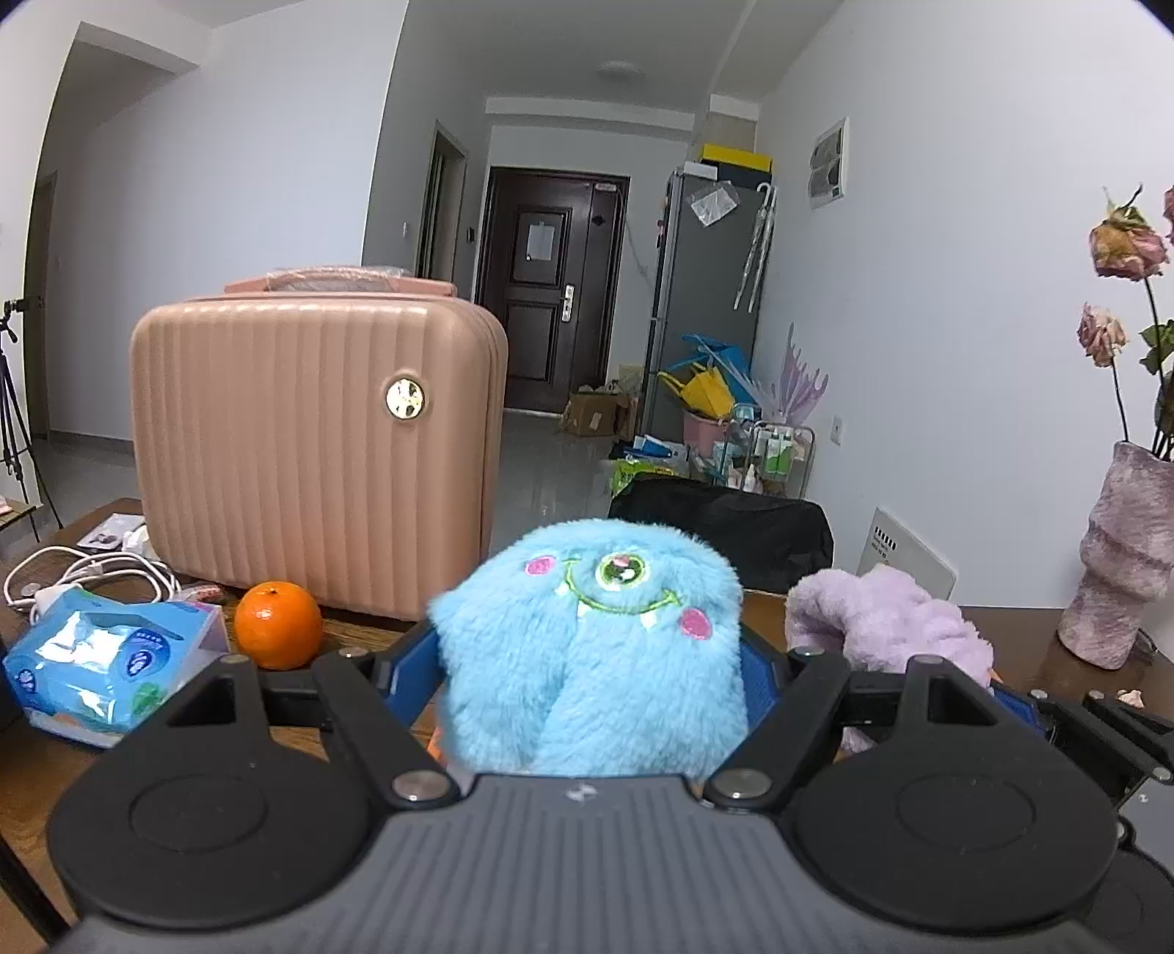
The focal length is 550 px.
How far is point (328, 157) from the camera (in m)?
2.092
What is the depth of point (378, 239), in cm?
241.5
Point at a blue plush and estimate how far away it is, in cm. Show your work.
Pixel: (588, 650)
Edge pixels: (440, 649), (738, 649)
Size in the image = 738 − 440 = 298 px
Physical size ≈ 7.0 cm
Depth = focal length × physical size ÷ size in the image = 550 × 7.0 ÷ 298 = 12.9 cm
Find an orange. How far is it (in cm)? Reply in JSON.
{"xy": [279, 617], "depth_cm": 30.8}
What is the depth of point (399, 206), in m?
2.568
